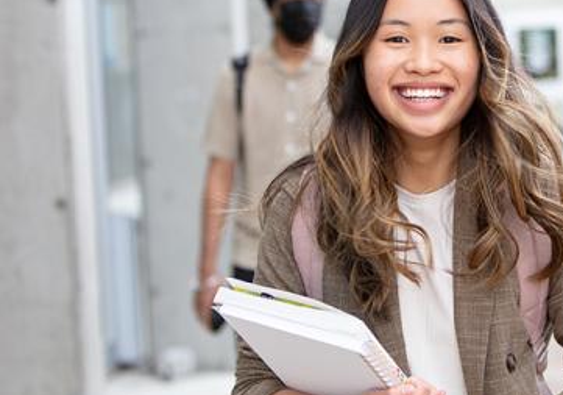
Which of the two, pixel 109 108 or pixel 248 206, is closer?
pixel 248 206

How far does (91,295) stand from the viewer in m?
4.91

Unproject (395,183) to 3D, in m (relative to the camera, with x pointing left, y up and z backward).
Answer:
(-0.19, 0.02, -2.36)

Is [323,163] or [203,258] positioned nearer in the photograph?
[323,163]

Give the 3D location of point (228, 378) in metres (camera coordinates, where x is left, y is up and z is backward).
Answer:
(0.30, -1.02, -8.25)

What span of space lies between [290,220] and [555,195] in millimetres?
428

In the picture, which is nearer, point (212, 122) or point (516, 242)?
point (516, 242)

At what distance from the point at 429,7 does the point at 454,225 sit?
0.35 metres

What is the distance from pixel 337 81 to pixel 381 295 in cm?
38

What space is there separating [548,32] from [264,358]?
839 inches

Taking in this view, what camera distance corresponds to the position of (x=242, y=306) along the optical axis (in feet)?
6.94

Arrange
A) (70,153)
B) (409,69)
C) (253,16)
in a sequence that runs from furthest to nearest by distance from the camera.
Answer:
(253,16) → (70,153) → (409,69)

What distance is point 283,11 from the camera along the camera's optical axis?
4.96 meters

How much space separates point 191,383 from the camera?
826cm

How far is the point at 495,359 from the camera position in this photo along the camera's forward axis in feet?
7.43

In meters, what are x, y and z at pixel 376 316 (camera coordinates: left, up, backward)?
(-0.15, -0.19, -2.28)

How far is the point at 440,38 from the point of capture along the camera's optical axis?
7.46 feet

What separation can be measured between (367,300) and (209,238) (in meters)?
2.82

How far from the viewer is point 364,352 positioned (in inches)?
77.7

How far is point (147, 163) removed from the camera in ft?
28.0

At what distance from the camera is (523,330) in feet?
7.54

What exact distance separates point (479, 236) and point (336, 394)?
342 millimetres

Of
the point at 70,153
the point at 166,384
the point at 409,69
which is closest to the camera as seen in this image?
the point at 409,69
